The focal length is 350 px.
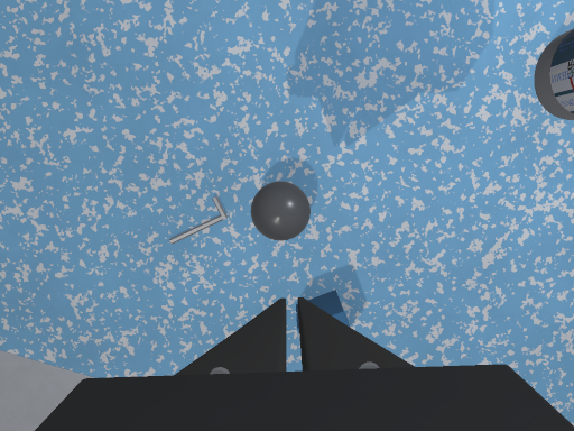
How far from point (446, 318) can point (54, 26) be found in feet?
1.14

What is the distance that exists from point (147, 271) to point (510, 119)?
0.28m

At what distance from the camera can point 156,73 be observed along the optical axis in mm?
240

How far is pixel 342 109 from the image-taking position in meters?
0.24

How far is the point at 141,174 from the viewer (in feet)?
0.82

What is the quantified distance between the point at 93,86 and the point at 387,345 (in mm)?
285

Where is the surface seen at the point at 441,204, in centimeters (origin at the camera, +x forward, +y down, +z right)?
(25.3, -0.8, 11.2)

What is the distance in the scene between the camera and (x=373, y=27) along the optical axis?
0.23 metres

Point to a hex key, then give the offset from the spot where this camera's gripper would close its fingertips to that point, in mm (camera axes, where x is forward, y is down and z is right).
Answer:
(204,225), offset (111, -30, -62)

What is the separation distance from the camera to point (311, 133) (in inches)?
9.68

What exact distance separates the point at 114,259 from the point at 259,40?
188 millimetres

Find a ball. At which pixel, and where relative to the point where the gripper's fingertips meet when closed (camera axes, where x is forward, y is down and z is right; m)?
(280,210), offset (0.073, -0.040, -0.006)

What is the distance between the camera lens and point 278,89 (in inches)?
9.51

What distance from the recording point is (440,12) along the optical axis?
0.23m

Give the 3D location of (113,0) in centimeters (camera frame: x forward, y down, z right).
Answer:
(23.3, -14.3, -11.6)

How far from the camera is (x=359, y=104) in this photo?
24.3cm

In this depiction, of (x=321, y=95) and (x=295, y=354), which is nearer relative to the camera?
(x=321, y=95)
